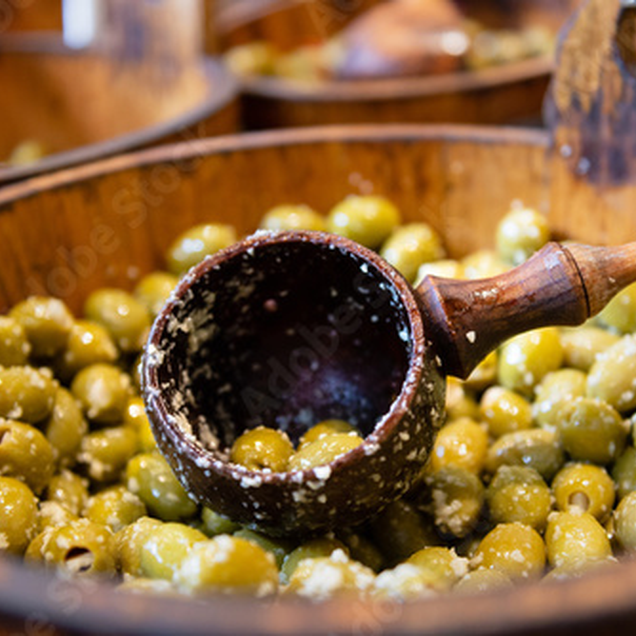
- the green olive at x=227, y=568 longest visible dimension: 0.024 m
